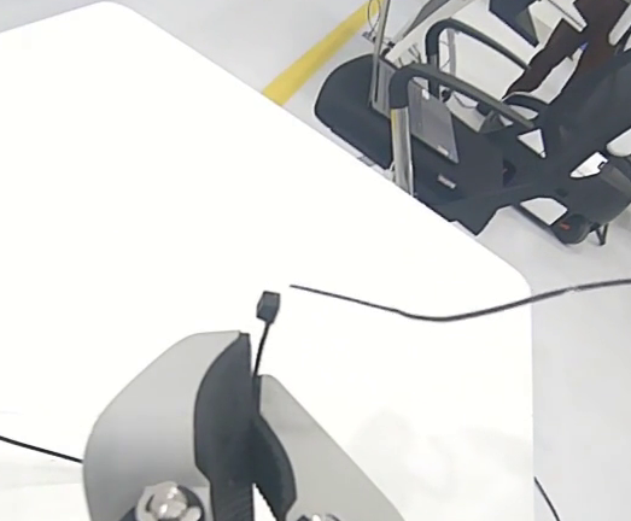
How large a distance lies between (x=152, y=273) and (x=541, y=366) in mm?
1885

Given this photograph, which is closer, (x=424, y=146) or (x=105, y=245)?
(x=105, y=245)

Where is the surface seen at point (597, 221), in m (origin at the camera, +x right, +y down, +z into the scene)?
(1.132, -0.145, 2.521)

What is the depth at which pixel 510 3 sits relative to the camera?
7.406ft

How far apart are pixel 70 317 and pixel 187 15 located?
93.69 inches

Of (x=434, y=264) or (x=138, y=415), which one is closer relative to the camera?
(x=138, y=415)

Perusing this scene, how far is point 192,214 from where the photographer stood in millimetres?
484

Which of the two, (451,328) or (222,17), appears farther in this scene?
(222,17)

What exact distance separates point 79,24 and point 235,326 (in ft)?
1.287

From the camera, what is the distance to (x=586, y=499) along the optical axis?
5.449ft

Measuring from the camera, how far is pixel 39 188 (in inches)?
16.11

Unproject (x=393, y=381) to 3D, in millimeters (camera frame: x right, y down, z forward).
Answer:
(63, 97, 461)

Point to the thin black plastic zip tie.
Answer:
[262, 344]

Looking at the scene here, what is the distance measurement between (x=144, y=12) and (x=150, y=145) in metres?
2.004

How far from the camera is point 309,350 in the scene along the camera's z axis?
43.8cm

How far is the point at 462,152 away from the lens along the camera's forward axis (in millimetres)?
1348

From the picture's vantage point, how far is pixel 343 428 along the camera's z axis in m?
0.396

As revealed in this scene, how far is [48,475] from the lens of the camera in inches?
10.31
